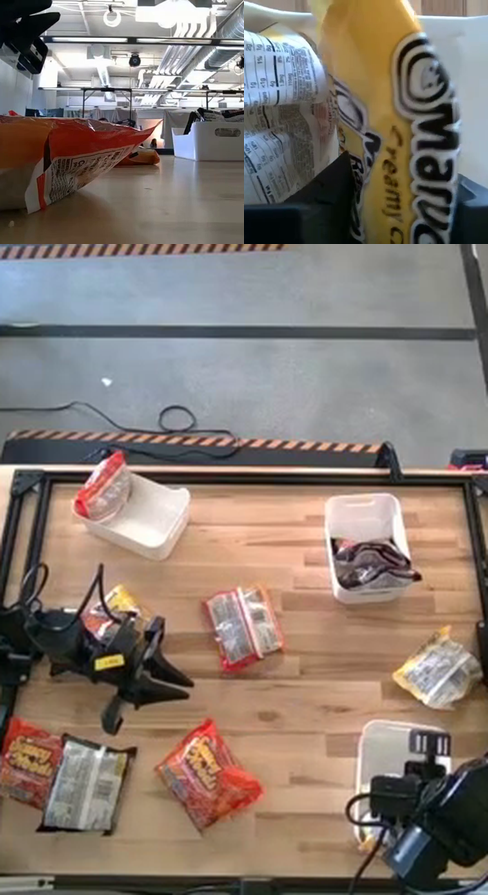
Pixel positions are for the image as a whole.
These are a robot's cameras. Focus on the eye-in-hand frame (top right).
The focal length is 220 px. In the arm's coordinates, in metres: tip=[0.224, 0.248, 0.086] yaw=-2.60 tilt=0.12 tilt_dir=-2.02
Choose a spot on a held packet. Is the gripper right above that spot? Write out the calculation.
Held packet: pixel (421, 129)
Where the gripper would land: (385, 159)
Gap right in the image ≈ -0.001 m
Gap up in the image ≈ 0.032 m
Image right, in the arm's axes = (cos(yaw), sin(yaw)) = (cos(-2.60), sin(-2.60)) = (-0.857, -0.516)
Image up, in the arm's axes = (-sin(yaw), cos(yaw)) = (0.516, -0.857)
Move = gap right × image right + gap up × image up = -0.001 × (-0.857, -0.516) + 0.032 × (0.516, -0.857) = (0.017, -0.027) m
Target = tip + move = (0.224, 0.248) + (0.017, -0.027) = (0.241, 0.221) m
Distance to move = √(0.017² + (-0.027)²) = 0.032 m
Lined up (within 0.02 m)? 0.032 ≥ 0.02, so no
